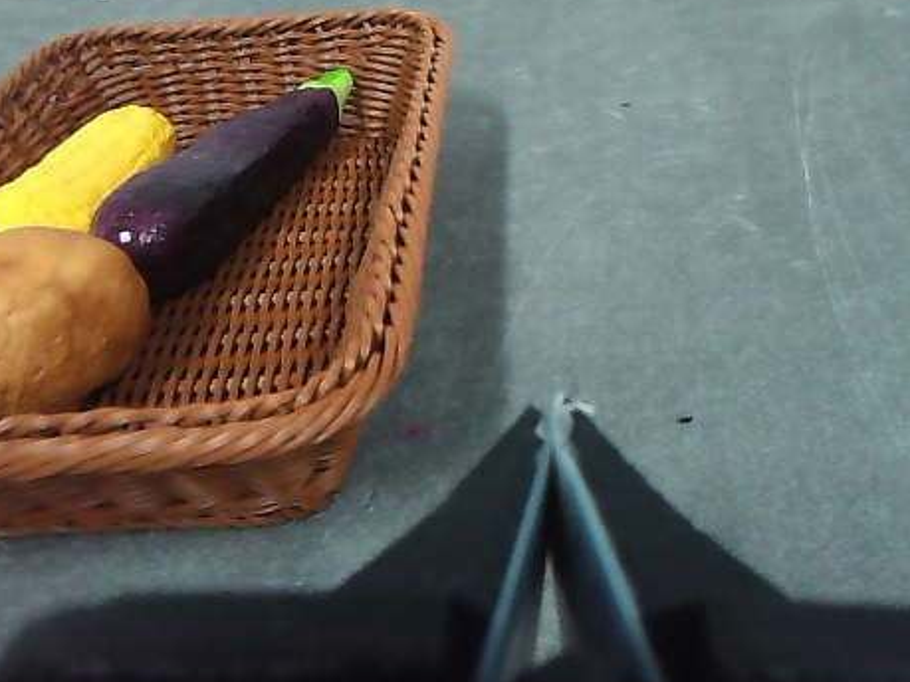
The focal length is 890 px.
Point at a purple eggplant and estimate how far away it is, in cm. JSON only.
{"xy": [179, 215], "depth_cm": 31.5}
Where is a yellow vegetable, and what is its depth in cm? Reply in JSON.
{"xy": [131, 137], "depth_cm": 37.0}
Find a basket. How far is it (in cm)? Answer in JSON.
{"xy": [227, 429], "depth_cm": 20.9}
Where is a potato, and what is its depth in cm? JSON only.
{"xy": [34, 314], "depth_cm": 25.3}
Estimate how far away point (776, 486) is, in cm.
26.9
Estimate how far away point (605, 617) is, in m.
0.087
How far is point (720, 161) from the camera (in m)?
0.434
